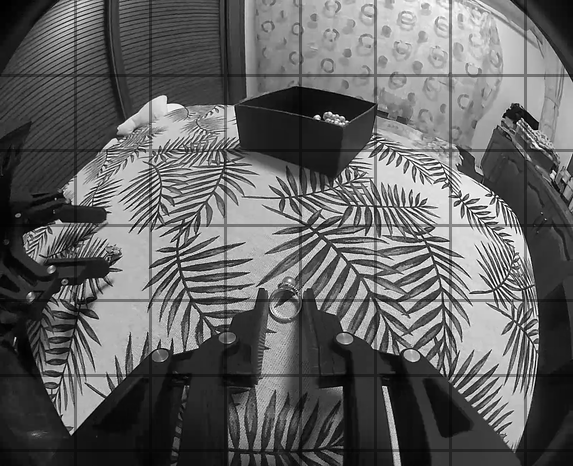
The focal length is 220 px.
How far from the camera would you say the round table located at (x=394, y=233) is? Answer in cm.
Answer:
About 16.5 cm
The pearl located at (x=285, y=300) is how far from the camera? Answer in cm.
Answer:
About 13.2 cm
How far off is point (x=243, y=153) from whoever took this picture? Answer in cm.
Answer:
About 24.0 cm
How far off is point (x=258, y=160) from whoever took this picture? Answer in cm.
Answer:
About 23.0 cm
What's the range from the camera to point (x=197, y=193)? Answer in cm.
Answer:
About 19.6 cm
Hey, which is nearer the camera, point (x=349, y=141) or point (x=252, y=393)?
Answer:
Point (x=252, y=393)
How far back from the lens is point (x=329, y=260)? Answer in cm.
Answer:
About 15.0 cm
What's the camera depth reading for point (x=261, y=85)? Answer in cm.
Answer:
About 191.7 cm
